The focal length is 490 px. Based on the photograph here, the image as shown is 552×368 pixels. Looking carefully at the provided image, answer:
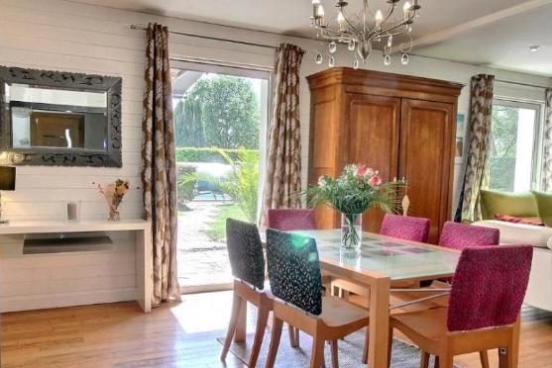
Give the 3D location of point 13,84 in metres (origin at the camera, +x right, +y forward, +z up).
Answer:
(-2.13, 3.96, 0.80)

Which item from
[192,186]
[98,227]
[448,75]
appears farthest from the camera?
[448,75]

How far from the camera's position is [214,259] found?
499 centimetres

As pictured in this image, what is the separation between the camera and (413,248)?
9.57ft

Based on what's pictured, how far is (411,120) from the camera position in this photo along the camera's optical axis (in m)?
5.11

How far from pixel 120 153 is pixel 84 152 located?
30 centimetres

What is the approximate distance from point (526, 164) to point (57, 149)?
6.09 m

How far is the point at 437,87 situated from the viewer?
17.2 feet

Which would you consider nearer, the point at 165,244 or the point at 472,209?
the point at 165,244

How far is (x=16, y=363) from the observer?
2953 millimetres

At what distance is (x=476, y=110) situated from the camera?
6194mm

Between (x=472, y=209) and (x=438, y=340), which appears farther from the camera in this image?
(x=472, y=209)

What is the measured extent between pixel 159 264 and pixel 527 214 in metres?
4.43

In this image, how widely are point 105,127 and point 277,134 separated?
163 cm

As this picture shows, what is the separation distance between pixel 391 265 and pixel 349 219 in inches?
20.2

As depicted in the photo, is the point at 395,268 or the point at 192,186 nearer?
the point at 395,268

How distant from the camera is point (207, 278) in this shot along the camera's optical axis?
4.91 metres

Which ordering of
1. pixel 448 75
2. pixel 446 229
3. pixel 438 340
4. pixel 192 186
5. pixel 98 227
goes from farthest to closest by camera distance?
pixel 448 75 > pixel 192 186 > pixel 98 227 > pixel 446 229 > pixel 438 340

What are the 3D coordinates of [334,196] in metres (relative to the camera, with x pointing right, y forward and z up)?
(0.34, 2.84, -0.08)

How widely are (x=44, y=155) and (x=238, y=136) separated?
72.5 inches

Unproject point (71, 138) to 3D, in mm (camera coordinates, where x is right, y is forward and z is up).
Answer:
(-1757, 4182, 389)

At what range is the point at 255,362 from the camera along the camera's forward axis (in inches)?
108

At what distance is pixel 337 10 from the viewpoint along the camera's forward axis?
4.26m
